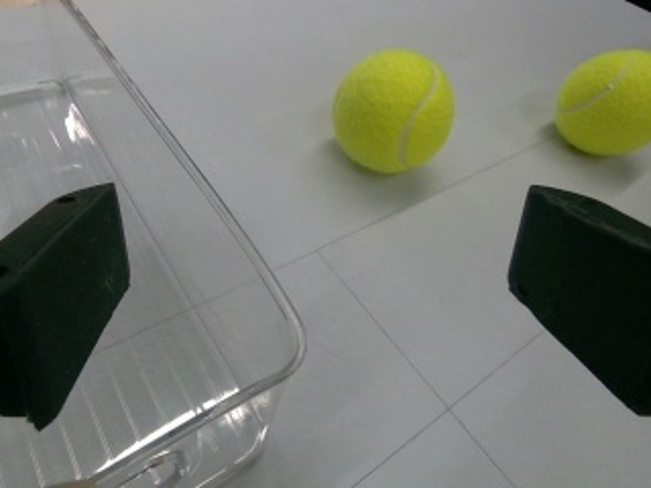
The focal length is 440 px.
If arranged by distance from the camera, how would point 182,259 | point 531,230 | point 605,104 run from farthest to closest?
point 605,104, point 182,259, point 531,230

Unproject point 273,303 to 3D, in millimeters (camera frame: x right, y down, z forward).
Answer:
(-13, 15, 110)

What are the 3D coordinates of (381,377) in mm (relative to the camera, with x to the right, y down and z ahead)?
(23, 55, 183)

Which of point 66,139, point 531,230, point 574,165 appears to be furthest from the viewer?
point 574,165

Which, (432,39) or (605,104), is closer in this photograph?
(605,104)

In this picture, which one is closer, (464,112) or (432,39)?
(464,112)

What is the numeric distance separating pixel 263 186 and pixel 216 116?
6.6 cm

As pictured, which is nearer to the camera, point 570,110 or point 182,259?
point 182,259

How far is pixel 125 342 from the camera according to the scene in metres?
0.17

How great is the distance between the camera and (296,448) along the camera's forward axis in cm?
15.8

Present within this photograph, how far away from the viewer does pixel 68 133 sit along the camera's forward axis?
23.4 centimetres

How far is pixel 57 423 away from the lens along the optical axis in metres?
0.14

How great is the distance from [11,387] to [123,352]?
109 mm

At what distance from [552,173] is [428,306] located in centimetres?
15.6

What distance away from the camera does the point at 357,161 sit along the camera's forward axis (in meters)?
0.25

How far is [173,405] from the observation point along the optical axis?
15.7 centimetres

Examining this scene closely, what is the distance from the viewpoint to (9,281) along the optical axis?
58 mm

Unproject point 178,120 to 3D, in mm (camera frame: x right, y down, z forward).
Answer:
(-89, -74, 258)

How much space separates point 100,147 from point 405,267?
17.5 cm

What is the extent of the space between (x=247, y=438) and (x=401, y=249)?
121mm

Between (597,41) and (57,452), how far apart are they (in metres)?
0.56

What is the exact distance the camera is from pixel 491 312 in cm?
21.8

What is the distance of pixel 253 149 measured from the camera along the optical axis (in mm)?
255
